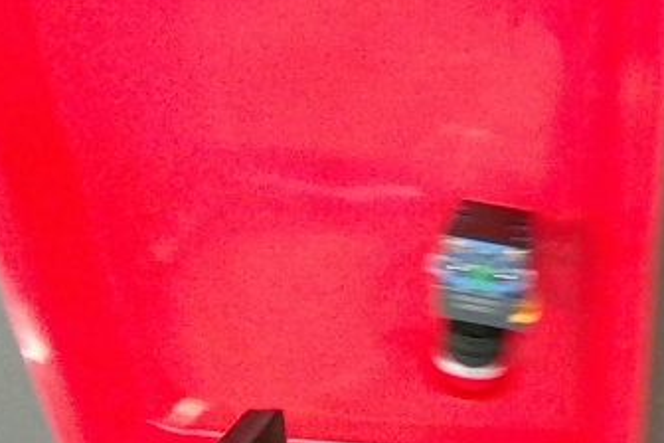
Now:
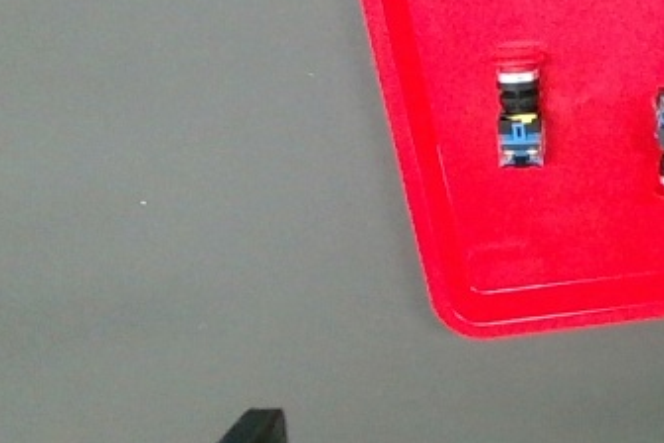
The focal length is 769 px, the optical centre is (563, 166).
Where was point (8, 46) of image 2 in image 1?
out of view
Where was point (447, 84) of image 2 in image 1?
[96, 124]
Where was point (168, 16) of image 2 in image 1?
out of view
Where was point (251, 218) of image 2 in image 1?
out of view
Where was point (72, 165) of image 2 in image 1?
out of view
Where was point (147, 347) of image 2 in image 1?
out of view
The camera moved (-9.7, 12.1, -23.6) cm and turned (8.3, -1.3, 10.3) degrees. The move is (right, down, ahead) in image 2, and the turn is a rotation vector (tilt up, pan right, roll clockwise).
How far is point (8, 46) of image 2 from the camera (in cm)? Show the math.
In image 1: out of view, so can't triangulate
Depth ≈ 54.8 cm
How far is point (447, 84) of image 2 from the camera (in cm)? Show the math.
In image 1: (96, 124)
Lens distortion: small
Corrected for the turn = (96, 124) rotated by (-8.3, 1.3, -10.3) degrees = (125, 317)
Disparity in x = 125 - 447 = -322 px
Pixels from centre = 125 - 563 = -438 px
Depth = (focal length × move right - pixels from centre × move ahead) / disparity = (769 × (-9.7) - (-438) × (-23.6)) / (-322) = (-7459.3 - 10336.8) / (-322) = -17796.1 / (-322) = 55.3 cm
